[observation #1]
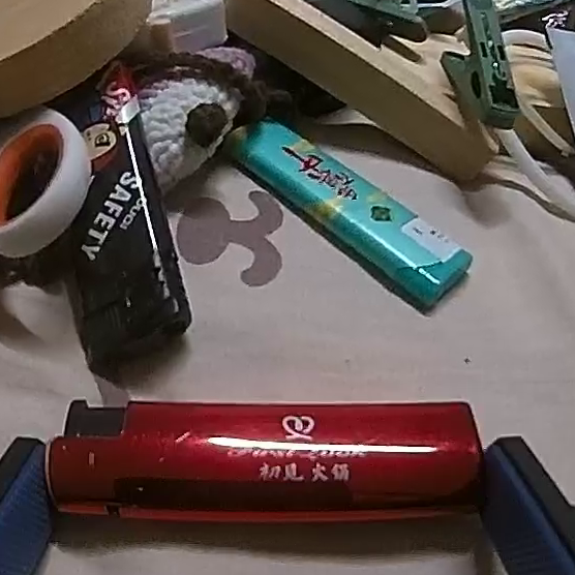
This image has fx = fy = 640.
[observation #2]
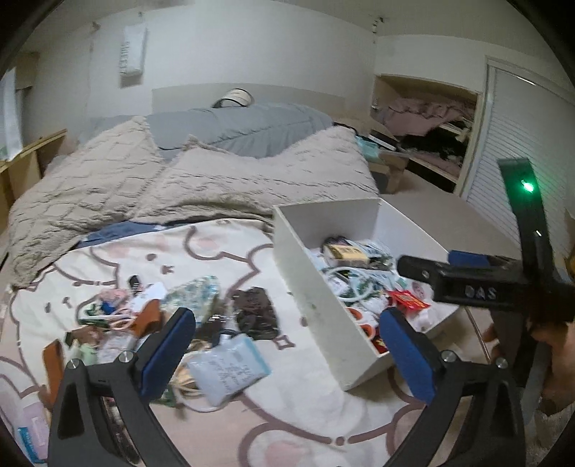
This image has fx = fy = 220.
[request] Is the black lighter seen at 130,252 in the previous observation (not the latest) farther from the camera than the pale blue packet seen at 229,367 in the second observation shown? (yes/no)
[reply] No
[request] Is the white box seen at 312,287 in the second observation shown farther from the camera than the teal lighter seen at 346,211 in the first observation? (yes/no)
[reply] Yes
